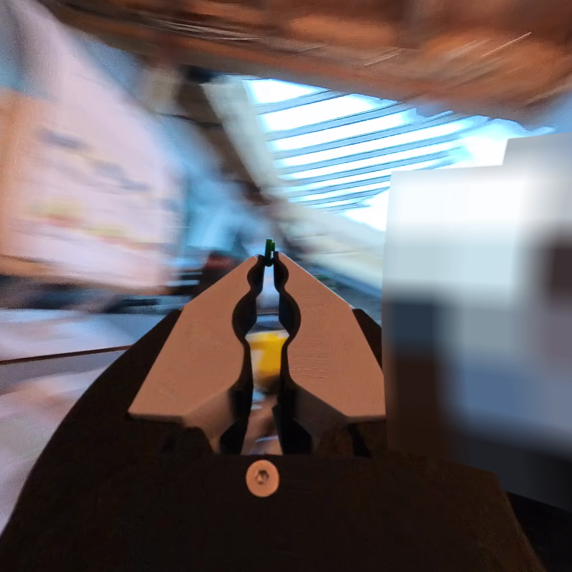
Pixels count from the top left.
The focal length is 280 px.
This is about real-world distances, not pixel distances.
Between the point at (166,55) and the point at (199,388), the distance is 13.3 ft.
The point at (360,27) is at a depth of 8.1 ft.
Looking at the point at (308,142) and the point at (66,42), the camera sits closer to the point at (66,42).
